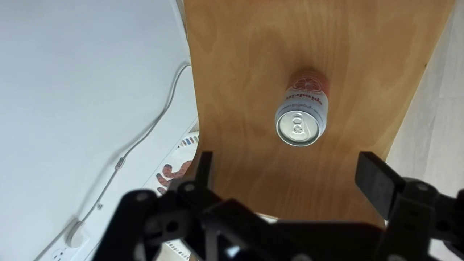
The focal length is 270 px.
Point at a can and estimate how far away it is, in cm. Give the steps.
Location: (302, 111)
Opposite edges: (284, 99), (326, 117)
Size in pixels = √((326 - 284)² + (117 - 99)²) = 46 px
Real size ≈ 5.8 cm
Distance from the camera = focal length × real size / size in pixels = 270 × 5.8 / 46 = 34.0 cm
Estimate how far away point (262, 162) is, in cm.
52.3
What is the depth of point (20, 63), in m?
0.503
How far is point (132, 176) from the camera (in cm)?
77.5
